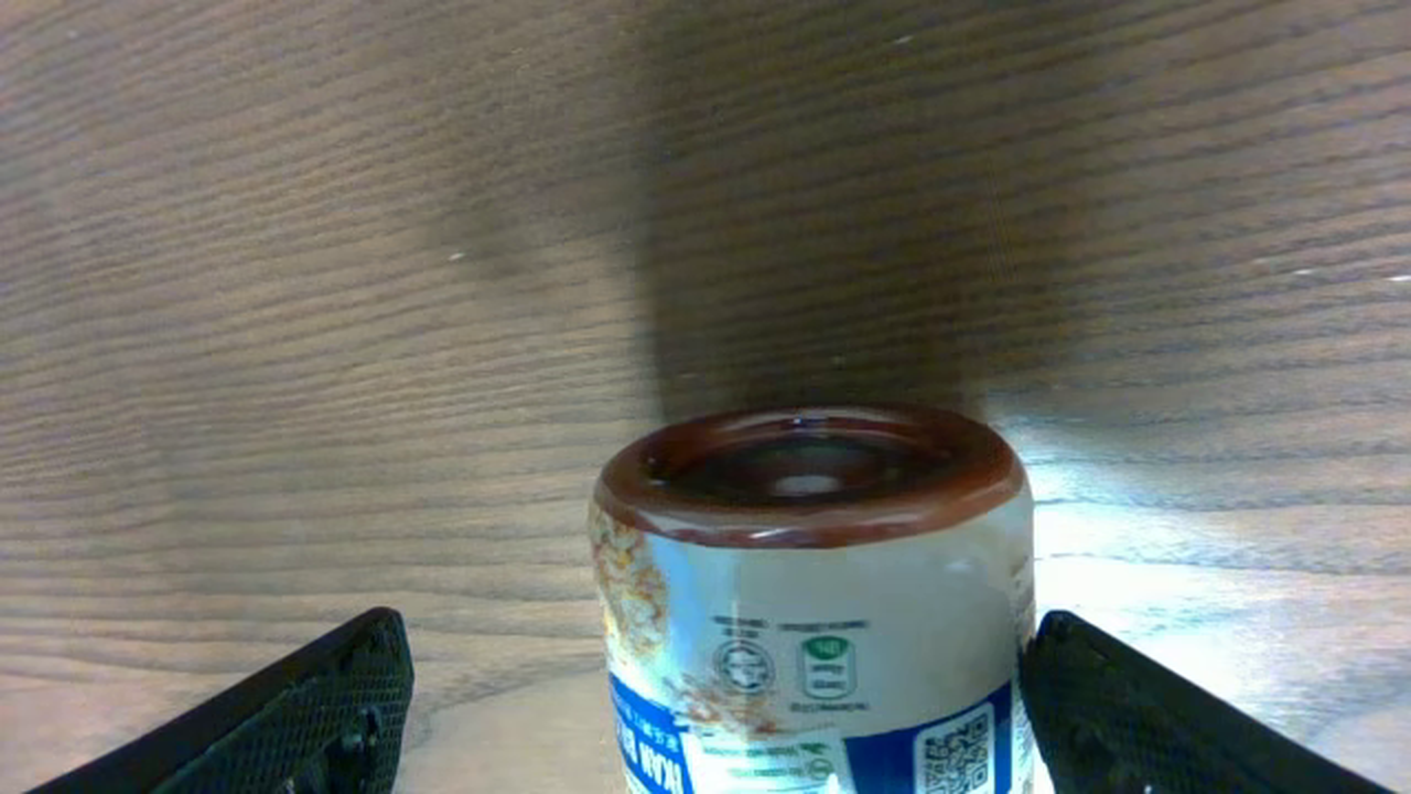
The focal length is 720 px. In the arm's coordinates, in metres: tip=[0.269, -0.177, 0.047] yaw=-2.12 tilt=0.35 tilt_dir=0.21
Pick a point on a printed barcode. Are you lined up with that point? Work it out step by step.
Printed barcode: pixel (957, 750)
Going straight down, the gripper lands at: (705, 650)
Gap right in the picture ≈ 0.031 m
Gap up in the picture ≈ -0.005 m
Picture right, in the arm's axes = (cos(yaw), sin(yaw)) = (cos(-2.12), sin(-2.12)) = (-0.522, -0.853)
Picture up, in the arm's axes = (-sin(yaw), cos(yaw)) = (0.853, -0.522)
Move = gap right * picture right + gap up * picture up = 0.031 * (-0.522, -0.853) + (-0.005) * (0.853, -0.522) = (-0.020, -0.024) m
Target = tip + move = (0.269, -0.177) + (-0.020, -0.024) = (0.249, -0.201) m
Distance to move = sqrt((-0.020)^2 + (-0.024)^2) = 0.031 m
Lined up (within 0.02 m)? 0.031 >= 0.02, so no
